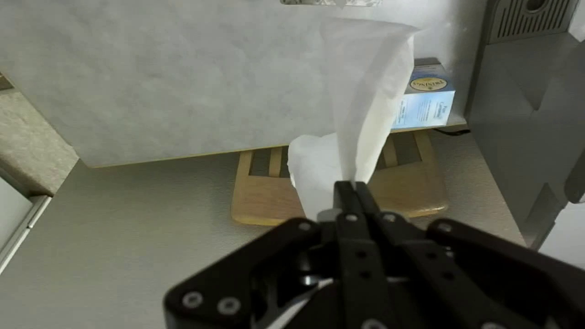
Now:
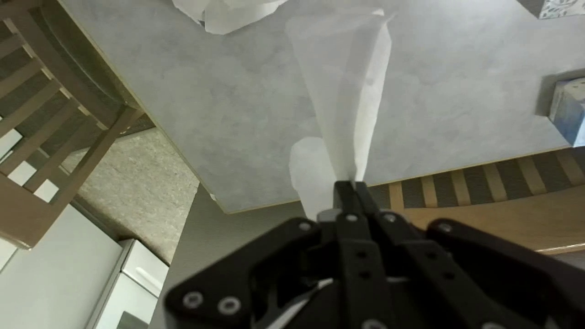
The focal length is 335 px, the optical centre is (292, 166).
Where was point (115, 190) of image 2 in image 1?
[24, 142]
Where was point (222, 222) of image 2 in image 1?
[99, 178]
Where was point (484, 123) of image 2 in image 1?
[311, 100]
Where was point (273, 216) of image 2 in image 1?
[147, 176]
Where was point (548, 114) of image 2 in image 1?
hidden
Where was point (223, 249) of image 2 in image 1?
[93, 204]
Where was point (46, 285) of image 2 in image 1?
out of view
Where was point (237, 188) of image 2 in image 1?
[94, 141]
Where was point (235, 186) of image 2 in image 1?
[92, 139]
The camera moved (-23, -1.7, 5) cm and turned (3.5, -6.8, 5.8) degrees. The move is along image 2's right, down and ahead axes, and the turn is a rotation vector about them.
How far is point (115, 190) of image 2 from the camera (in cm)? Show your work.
Match in image 1: (24, 142)
Lens distortion: small
Without the rotation = (24, 142) rotated by (-3.5, 6.8, -5.8) degrees = (84, 187)
Parallax in x = 84 - 115 = -31 px
Pixels from centre = 84 - 292 = -208 px
Depth = (focal length × move right - pixels from centre × move ahead) / parallax = (335 × (-23) - (-208) × 5) / (-31) = (-7705 - (-1040)) / (-31) = -6665 / (-31) = 215.0 cm
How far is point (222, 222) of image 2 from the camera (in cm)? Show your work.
Match in image 1: (99, 178)
Lens distortion: small
Without the rotation = (99, 178) rotated by (-3.5, 6.8, -5.8) degrees = (151, 214)
Parallax in x = 151 - 222 = -71 px
Pixels from centre = 151 - 292 = -141 px
Depth = (focal length × move right - pixels from centre × move ahead) / parallax = (335 × (-23) - (-141) × 5) / (-71) = (-7705 - (-705)) / (-71) = -7000 / (-71) = 98.6 cm
